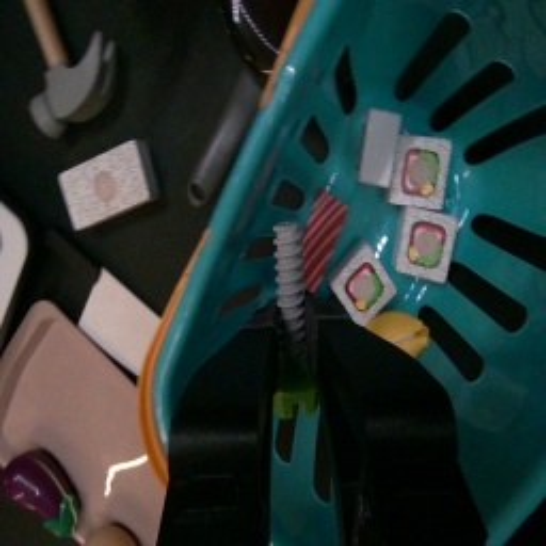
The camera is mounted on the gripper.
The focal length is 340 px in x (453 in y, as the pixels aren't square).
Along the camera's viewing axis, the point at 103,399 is 0.316 m out.
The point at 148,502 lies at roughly 0.329 m from the camera.
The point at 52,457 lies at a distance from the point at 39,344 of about 0.090 m.
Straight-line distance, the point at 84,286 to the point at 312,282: 0.203 m.
